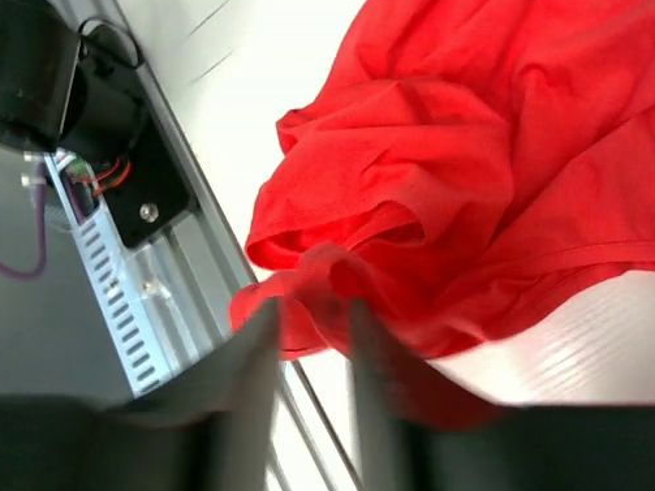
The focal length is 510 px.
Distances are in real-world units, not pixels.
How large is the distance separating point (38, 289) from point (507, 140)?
0.387 m

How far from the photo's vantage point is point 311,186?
0.957ft

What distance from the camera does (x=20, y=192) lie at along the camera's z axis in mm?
451

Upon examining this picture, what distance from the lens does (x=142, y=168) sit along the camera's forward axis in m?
0.391

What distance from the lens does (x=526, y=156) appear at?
27.3cm

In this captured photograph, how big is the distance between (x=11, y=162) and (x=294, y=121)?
1.031 feet

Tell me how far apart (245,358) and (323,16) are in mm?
328

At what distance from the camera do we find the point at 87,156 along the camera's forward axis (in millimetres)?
377

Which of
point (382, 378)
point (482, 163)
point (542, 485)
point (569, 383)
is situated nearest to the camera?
point (542, 485)

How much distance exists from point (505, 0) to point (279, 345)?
0.762 feet

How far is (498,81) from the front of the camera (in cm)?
28.5

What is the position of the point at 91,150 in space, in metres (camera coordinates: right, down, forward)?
(-0.174, -0.070, 0.370)

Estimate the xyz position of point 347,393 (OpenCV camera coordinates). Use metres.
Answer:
(0.012, 0.093, 0.319)

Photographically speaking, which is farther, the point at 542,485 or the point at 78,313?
the point at 78,313

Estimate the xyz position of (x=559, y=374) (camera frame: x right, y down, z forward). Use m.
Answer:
(0.127, 0.071, 0.279)

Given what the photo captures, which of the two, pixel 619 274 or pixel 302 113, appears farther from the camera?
pixel 302 113

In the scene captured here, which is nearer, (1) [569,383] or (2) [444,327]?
(2) [444,327]

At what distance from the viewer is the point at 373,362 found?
9.4 centimetres

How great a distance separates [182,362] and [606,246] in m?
0.280

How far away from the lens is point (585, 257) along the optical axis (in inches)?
10.23

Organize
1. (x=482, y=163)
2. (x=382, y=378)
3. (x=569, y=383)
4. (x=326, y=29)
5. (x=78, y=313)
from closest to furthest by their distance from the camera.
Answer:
(x=382, y=378) → (x=482, y=163) → (x=569, y=383) → (x=326, y=29) → (x=78, y=313)

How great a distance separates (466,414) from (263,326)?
0.059 meters

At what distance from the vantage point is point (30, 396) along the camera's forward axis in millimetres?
412
